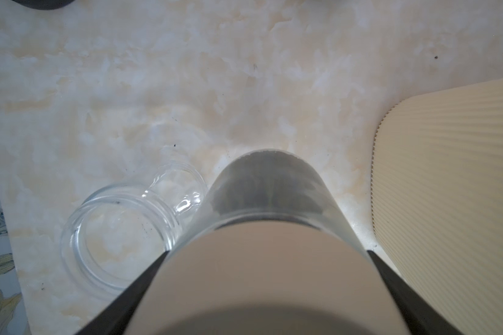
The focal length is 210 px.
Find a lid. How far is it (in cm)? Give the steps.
Position in the image: (127, 223)
Opposite edges: (69, 274), (193, 168)
Span in the image = sqrt((193 - 69)**2 + (274 - 168)**2) = 163 px
Real span ~ 20.6 cm
Distance = focal length * real span / span in the image = 210 * 20.6 / 163 = 26.5 cm
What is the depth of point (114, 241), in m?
0.253
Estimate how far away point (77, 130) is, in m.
0.232
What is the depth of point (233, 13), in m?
0.219
